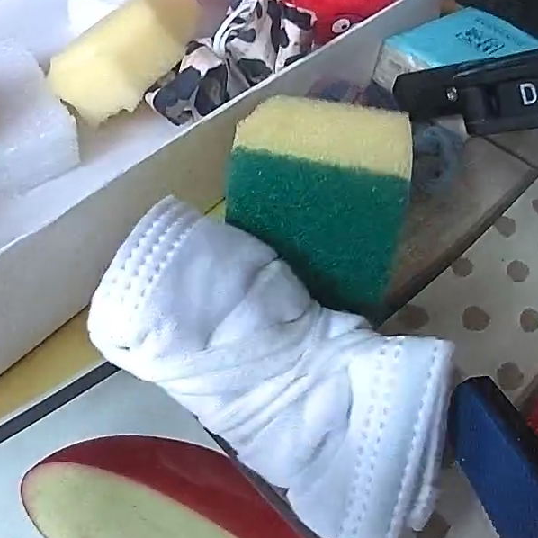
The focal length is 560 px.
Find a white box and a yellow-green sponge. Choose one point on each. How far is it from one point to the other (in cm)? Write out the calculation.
White box: pixel (9, 307), depth ≈ 12.8 cm
Yellow-green sponge: pixel (318, 192), depth ≈ 11.2 cm
Gap across the image ≈ 7.6 cm
Depth gap = 12.8 - 11.2 = 1.6 cm
Distance = √(gap across the image² + depth gap²) = √(7.6² + 1.6²) = 7.8 cm
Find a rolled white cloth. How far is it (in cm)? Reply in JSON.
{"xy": [278, 371], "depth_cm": 10.2}
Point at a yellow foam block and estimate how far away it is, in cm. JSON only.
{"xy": [127, 60], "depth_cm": 17.8}
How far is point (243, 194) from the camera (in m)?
0.115
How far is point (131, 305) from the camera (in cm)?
10.0
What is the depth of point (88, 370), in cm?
14.4
